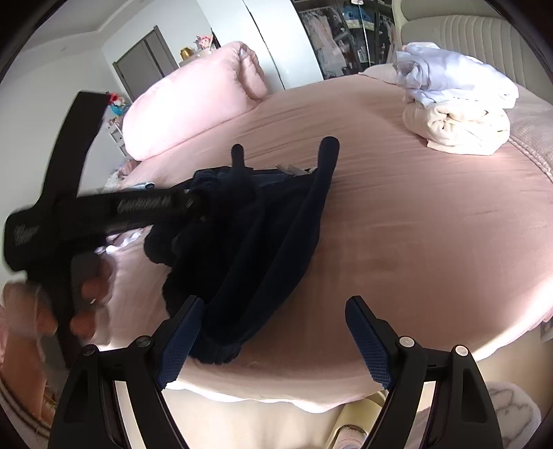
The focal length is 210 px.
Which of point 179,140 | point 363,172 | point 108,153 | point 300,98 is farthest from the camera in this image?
point 108,153

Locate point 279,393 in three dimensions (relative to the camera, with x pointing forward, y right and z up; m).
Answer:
(0.130, 0.003, -0.117)

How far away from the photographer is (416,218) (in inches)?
6.99

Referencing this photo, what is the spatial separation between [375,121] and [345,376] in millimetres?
440

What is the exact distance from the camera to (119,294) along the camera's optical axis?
0.269m

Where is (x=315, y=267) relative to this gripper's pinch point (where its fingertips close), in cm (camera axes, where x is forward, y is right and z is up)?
(5.5, 3.4, 1.2)

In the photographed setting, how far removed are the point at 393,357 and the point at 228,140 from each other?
2.183 feet

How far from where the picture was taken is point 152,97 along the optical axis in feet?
2.567

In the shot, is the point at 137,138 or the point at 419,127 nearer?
the point at 419,127

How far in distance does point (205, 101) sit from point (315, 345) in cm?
104.5

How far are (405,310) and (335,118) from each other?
0.454m

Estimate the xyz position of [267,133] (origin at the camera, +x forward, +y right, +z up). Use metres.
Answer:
(0.498, -0.021, 0.270)

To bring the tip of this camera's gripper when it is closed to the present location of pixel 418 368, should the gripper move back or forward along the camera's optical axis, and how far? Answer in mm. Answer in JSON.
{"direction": "back", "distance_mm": 78}

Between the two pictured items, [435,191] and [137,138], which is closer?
[435,191]

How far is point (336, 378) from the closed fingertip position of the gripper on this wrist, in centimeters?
7.1

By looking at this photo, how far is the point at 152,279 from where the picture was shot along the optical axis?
262mm

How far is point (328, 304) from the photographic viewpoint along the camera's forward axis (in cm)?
15.7

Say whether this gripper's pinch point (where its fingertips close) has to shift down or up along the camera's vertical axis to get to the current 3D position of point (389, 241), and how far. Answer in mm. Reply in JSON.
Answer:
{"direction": "up", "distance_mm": 34}

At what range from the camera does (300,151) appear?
0.357 meters

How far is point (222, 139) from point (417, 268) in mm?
674

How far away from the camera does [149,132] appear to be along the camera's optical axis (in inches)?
34.60

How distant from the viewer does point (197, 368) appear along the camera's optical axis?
0.503 ft

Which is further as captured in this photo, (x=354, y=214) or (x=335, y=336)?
(x=354, y=214)

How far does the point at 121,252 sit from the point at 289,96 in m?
0.927

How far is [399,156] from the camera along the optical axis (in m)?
0.250

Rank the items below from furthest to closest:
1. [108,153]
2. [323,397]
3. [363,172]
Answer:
[108,153]
[363,172]
[323,397]

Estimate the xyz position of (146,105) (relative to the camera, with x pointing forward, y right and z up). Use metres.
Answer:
(0.798, -0.674, 0.700)
